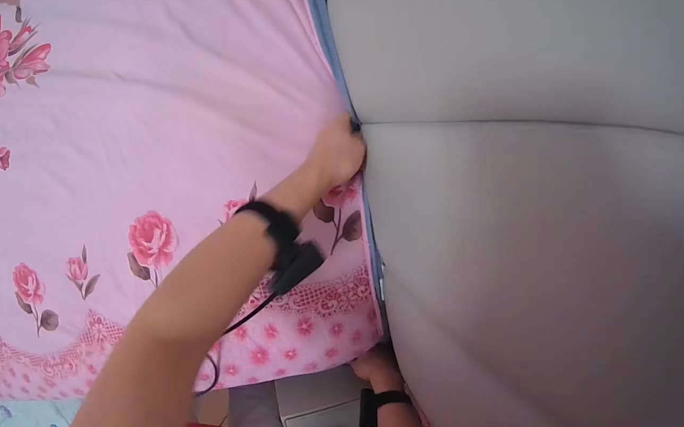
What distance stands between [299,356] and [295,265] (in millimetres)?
232

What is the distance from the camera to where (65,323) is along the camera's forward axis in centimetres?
38.8

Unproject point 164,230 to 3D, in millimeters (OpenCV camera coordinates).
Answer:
(-242, 21, 406)

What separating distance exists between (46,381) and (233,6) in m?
0.749

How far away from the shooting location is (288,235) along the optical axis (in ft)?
1.062

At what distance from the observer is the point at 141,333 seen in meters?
0.203

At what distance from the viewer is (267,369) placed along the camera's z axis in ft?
1.603

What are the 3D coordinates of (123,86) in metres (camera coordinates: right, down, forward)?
(-0.293, -0.181, 0.355)

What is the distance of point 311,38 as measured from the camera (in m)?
0.424

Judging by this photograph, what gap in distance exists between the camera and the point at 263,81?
41.4 cm

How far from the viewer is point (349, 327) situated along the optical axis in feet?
1.662

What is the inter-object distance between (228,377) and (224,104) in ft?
1.408

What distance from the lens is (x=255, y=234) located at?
0.944 feet

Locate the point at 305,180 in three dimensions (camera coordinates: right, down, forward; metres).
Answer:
(-0.037, -0.034, 0.334)

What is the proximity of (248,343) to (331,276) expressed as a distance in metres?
0.165

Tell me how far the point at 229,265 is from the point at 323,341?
29.3cm

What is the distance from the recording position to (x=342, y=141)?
389 millimetres
